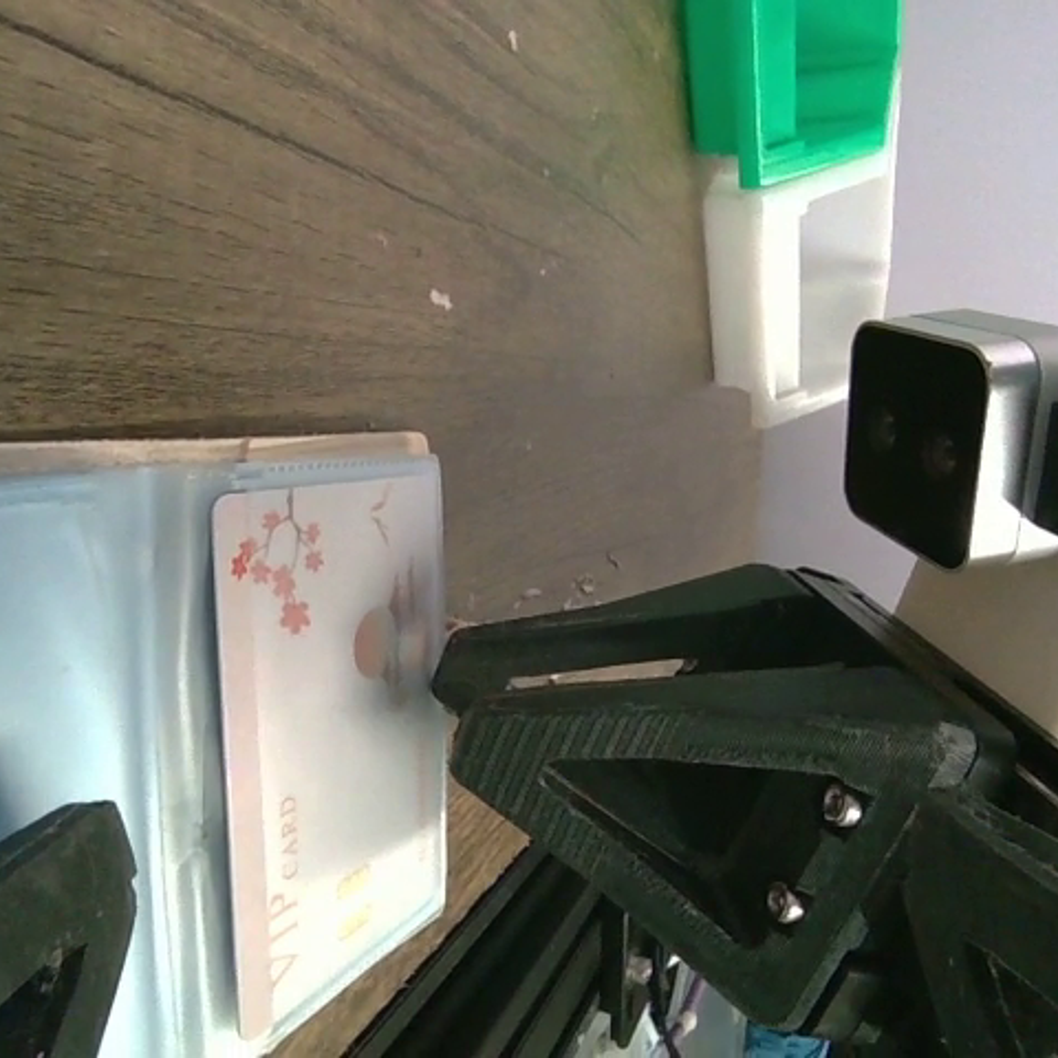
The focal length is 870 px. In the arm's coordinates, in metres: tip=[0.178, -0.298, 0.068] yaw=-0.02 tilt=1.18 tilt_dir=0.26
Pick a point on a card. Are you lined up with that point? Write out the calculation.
Card: pixel (331, 600)
Where the gripper would land if it went straight down: (162, 771)
Offset right in the image ~ 0.037 m
Offset up in the image ~ 0.015 m
Image right, in the arm's axes = (cos(yaw), sin(yaw)) = (cos(-0.02), sin(-0.02)) = (1.000, -0.020)
Image up, in the arm's axes = (-sin(yaw), cos(yaw)) = (0.020, 1.000)
Move = offset right * image right + offset up * image up = 0.037 * (1.000, -0.020) + 0.015 * (0.020, 1.000) = (0.037, 0.014) m
Target = tip + move = (0.178, -0.298) + (0.037, 0.014) = (0.215, -0.284) m
Length of the move = sqrt(0.037**2 + 0.014**2) = 0.040 m
Lined up (within 0.02 m)? 0.040 >= 0.02, so no
